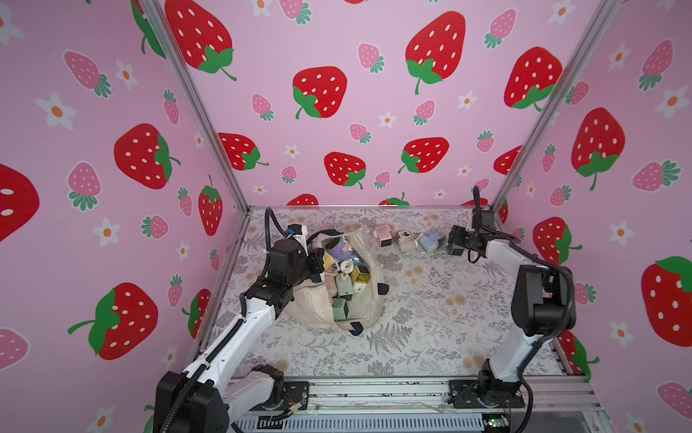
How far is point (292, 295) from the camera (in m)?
0.62
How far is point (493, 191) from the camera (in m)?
1.22
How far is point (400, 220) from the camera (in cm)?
119.3
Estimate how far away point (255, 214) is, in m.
1.22
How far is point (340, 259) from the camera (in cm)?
94.4
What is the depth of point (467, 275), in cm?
100.9
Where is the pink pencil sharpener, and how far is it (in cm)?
(384, 231), 107.6 cm
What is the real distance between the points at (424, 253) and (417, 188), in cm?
31.1
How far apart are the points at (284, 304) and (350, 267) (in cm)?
39.0
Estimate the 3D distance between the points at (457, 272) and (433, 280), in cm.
10.7
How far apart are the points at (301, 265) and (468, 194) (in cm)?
89.2
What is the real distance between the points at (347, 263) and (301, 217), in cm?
38.9
